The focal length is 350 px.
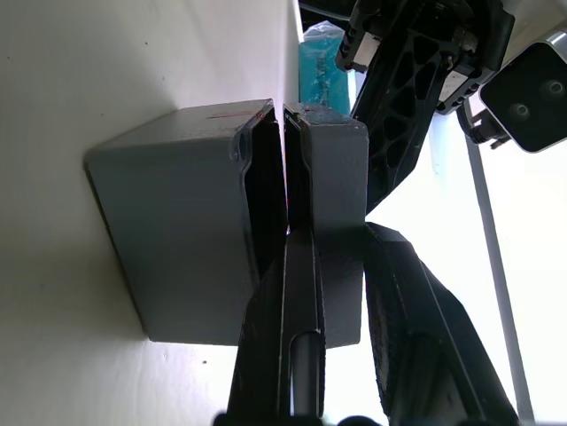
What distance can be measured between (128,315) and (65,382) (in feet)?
0.08

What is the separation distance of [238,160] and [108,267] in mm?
51

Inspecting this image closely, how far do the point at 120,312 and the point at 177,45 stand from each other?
122 millimetres

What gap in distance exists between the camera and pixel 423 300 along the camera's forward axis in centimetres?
6.5

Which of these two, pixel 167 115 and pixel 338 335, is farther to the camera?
pixel 167 115

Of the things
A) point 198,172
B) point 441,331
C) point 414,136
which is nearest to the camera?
point 441,331

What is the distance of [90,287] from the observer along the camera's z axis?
0.09m

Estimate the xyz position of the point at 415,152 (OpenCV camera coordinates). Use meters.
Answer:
(0.046, -0.020, 0.121)

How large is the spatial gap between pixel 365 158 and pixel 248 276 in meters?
0.04

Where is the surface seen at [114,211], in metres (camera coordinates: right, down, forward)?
(-0.046, 0.000, 0.094)

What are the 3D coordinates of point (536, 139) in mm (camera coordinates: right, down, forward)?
(114, -32, 153)

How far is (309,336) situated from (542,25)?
154 mm

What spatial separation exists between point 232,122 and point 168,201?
1.20 inches

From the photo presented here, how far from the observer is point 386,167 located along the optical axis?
12.0 centimetres

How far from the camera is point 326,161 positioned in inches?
3.42

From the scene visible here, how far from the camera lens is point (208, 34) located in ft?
0.67

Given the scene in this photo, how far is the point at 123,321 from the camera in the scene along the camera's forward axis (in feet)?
0.34

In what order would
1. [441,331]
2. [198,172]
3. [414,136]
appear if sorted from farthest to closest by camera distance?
[414,136] → [198,172] → [441,331]

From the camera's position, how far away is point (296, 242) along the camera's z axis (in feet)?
0.29

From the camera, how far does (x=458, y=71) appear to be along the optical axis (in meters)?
0.14

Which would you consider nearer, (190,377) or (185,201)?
(185,201)

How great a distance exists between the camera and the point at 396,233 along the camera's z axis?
88 millimetres

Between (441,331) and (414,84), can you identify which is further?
(414,84)
